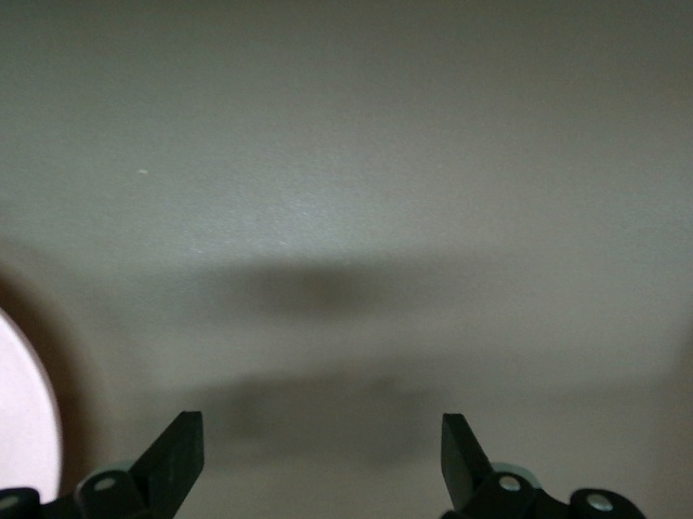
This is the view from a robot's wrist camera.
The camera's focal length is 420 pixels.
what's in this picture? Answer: Two black gripper fingers over a plain grey surface, with part of a pale pinkish-white rounded object at the left edge.
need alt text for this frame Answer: A wrist-camera view of a mostly bare grey surface with soft shadows and a pale curved object partly in frame.
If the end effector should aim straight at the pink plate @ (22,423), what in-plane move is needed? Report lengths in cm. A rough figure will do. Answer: left: 14 centimeters, down: 1 centimeter
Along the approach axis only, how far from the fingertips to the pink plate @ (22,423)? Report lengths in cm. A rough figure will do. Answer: around 2 centimeters
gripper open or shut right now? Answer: Open
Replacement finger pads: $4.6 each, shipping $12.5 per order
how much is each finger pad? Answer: Each finger pad costs $4.6.
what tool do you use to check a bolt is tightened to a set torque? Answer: A torque wrench
